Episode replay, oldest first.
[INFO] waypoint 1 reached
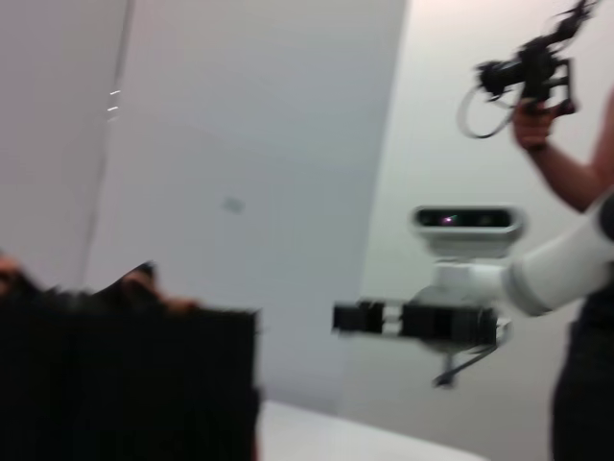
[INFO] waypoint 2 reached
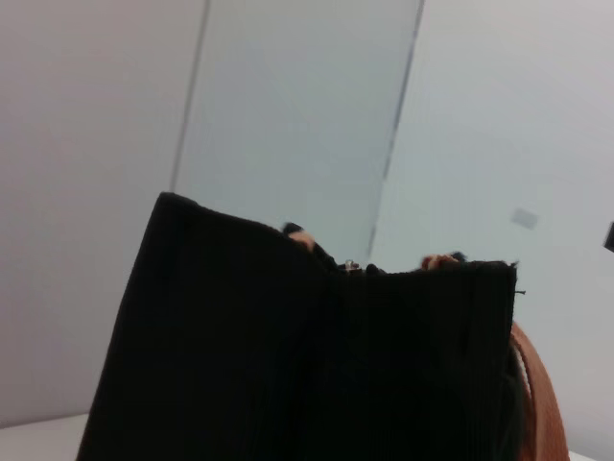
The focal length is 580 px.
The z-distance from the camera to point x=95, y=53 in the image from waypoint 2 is 44 centimetres.
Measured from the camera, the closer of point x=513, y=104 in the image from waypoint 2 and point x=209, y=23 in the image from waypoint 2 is point x=209, y=23 in the image from waypoint 2.
